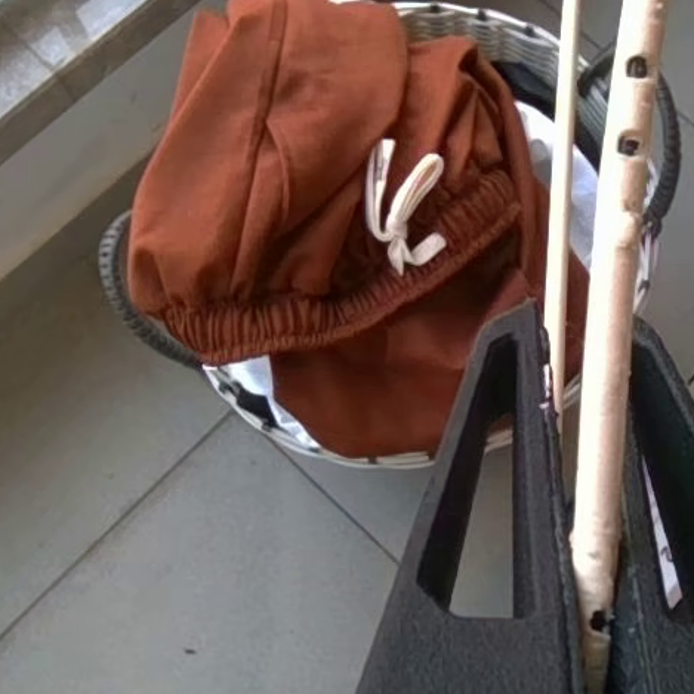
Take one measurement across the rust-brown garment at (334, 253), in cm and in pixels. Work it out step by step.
Physical span ≈ 26.3 cm
Edges: (284, 405), (406, 41)
Span in pixels = sqrt((406 - 284)^2 + (405 - 41)^2) = 384 px
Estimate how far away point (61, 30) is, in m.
0.84
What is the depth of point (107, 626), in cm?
98.6
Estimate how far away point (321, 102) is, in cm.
59.9
